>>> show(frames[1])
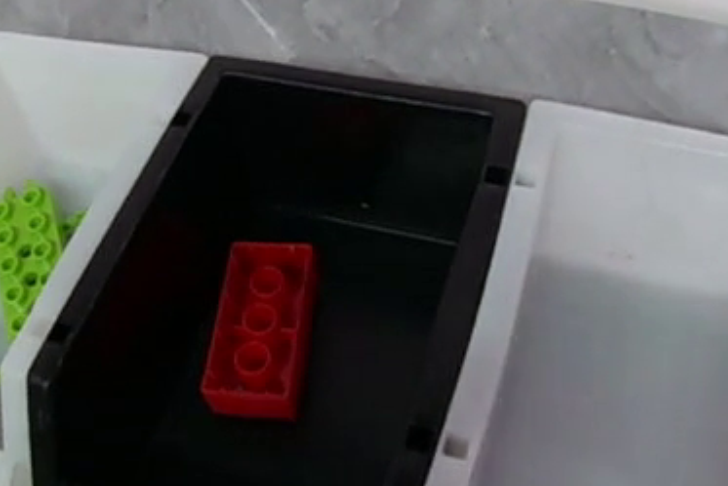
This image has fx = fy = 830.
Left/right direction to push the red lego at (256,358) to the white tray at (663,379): right.
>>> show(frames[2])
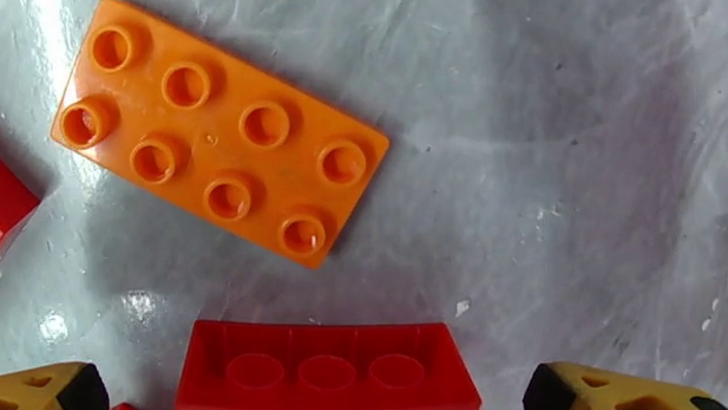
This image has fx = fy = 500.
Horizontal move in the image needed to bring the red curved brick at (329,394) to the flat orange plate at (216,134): left.
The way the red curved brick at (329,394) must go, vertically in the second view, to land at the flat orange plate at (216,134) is up.
